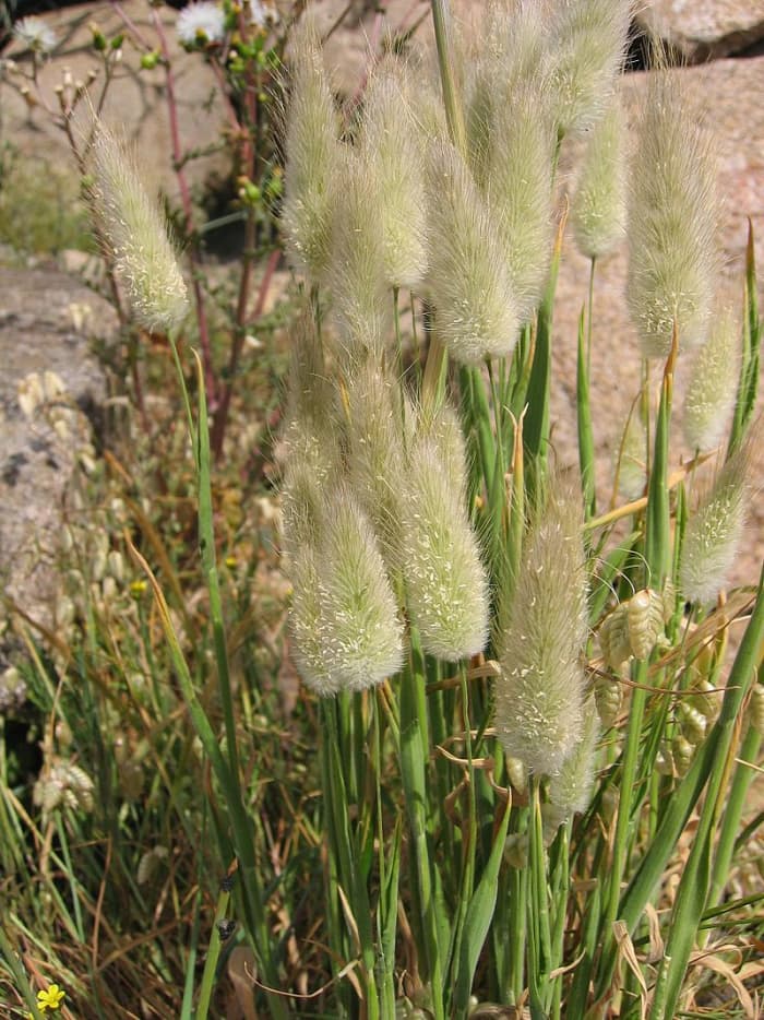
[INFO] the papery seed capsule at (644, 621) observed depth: 0.290m.
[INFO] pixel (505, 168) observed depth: 0.297m.
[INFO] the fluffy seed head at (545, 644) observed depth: 0.274m.
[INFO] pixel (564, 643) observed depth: 0.274m.
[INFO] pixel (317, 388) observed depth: 0.317m.
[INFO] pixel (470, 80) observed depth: 0.324m.
